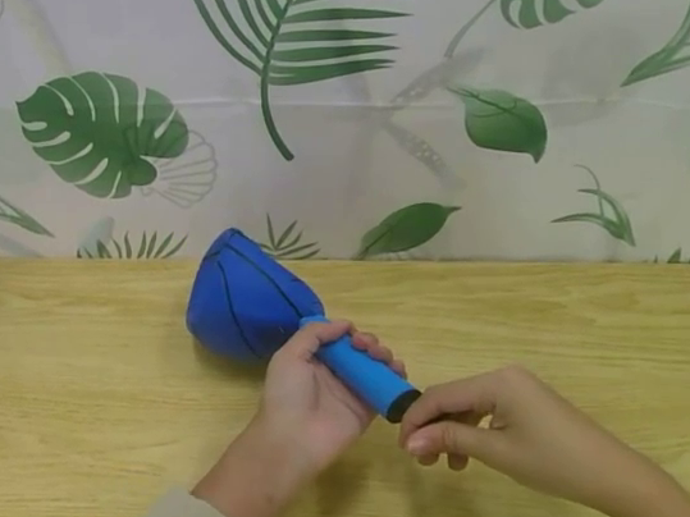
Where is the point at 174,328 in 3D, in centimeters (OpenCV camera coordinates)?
(-16.1, 7.3, 61.8)

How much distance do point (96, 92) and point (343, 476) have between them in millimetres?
397

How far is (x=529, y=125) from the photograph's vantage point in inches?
22.79

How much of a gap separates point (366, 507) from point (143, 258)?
1.158 ft

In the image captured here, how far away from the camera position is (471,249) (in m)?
0.698

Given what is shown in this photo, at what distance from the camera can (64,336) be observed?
0.605 m

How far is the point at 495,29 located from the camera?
1.676 ft

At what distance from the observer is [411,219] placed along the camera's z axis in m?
0.653

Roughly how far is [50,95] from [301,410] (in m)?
0.354

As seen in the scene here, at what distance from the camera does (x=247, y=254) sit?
537mm

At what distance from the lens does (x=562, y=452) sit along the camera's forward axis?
1.234 feet

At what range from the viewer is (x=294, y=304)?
52.6 cm

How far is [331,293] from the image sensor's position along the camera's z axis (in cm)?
65.1

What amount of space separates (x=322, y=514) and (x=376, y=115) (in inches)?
13.84

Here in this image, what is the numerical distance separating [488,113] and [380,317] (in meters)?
0.223

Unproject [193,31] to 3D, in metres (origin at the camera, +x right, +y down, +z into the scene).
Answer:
(-0.119, -0.197, 0.498)

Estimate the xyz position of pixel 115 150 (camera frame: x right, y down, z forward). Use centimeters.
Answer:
(-20.8, -10.8, 57.7)

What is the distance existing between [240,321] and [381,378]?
0.122 m
